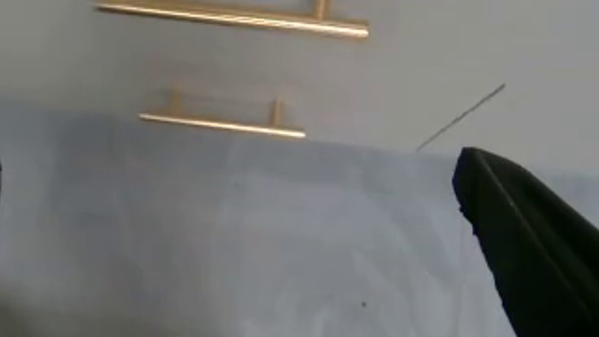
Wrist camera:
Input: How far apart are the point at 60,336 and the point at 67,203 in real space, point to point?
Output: ~16.2 centimetres
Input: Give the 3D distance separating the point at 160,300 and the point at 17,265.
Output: ~18.1 centimetres
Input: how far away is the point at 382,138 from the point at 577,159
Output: ~20.0 centimetres
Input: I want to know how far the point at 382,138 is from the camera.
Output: ~66.0 centimetres
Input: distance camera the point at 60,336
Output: ~69.7 centimetres
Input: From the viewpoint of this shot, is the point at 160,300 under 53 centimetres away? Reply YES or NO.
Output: NO
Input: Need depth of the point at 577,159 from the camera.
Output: ~68.5 centimetres
